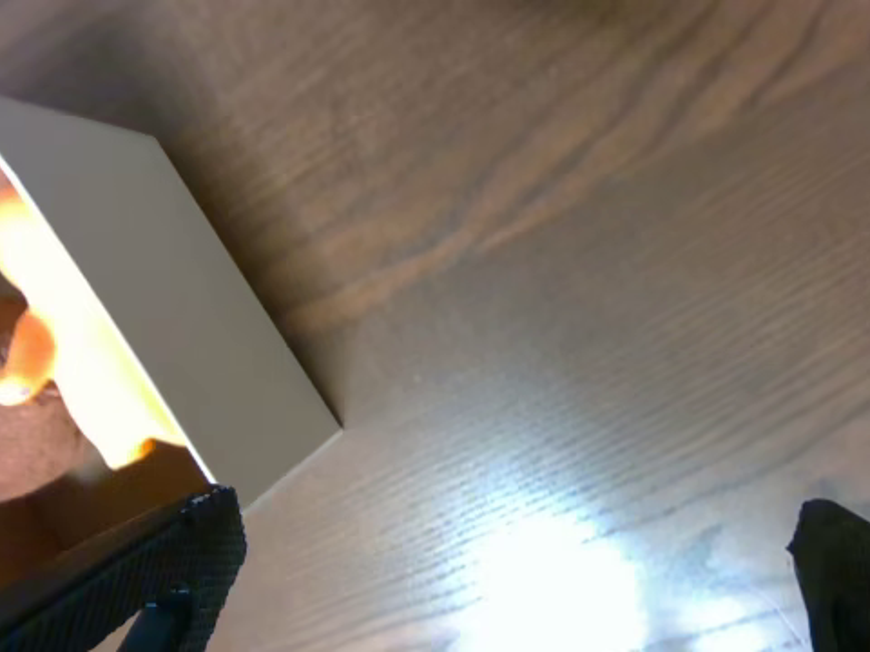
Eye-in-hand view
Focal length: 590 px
the brown plush toy at (8, 446) offset from the jaw tips along pointing direction: 15 cm
the brown plush toy at (8, 446) offset from gripper (L/R): 23 cm to the left
